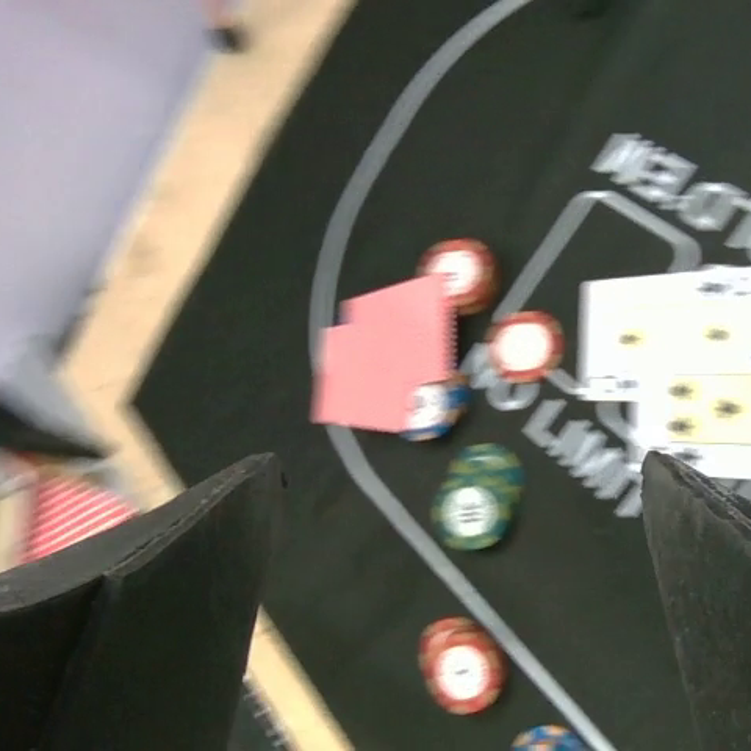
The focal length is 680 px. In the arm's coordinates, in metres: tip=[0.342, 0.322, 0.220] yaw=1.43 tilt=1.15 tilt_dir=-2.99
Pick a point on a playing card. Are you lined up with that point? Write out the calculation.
Playing card: pixel (740, 406)
Where the gripper would land if lowered straight down: (697, 533)
Offset right in the picture ≈ 0.025 m
Offset up in the picture ≈ 0.056 m
Picture right, in the arm's axes = (cos(yaw), sin(yaw)) = (cos(1.43), sin(1.43)) = (0.140, 0.990)
Picture up, in the arm's axes = (-sin(yaw), cos(yaw)) = (-0.990, 0.140)
Move = offset right × picture right + offset up × picture up = 0.025 × (0.140, 0.990) + 0.056 × (-0.990, 0.140) = (-0.052, 0.033) m
Goal = tip + move = (0.342, 0.322) + (-0.052, 0.033) = (0.290, 0.355) m
Length of the move = √((-0.052)² + 0.033²) = 0.062 m
Lined up (within 0.02 m)? 0.062 ≥ 0.02, so no
